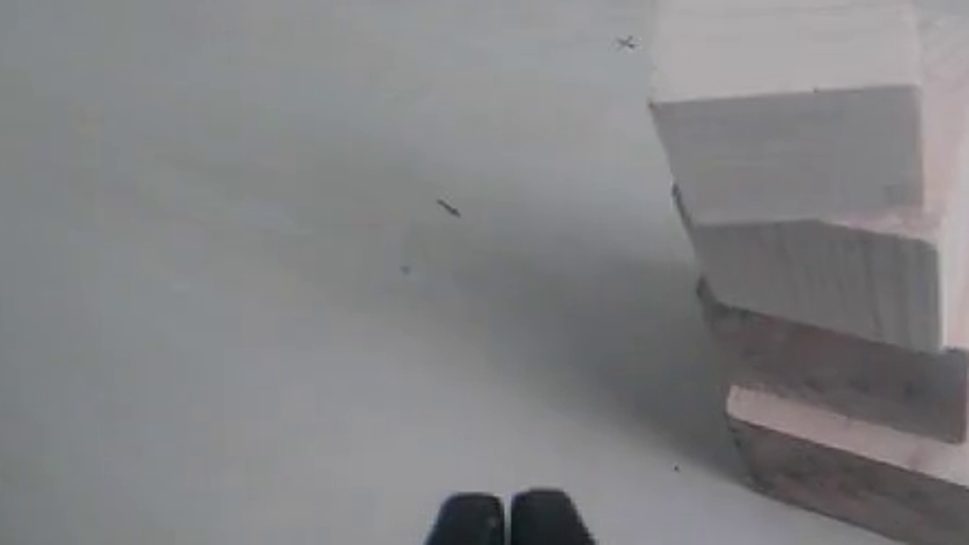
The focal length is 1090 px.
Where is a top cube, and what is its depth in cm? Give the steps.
Position in the image: (786, 49)
Edge pixels: (652, 69), (919, 50)
Apparent size = sqrt((919 - 652)^2 + (69 - 50)^2) = 268 px
Real size ≈ 3.9 cm
Depth = focal length * real size / apparent size = 1090 * 3.9 / 268 = 15.9 cm
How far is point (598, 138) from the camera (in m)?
0.455
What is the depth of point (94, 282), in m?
0.518
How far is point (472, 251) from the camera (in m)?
0.452
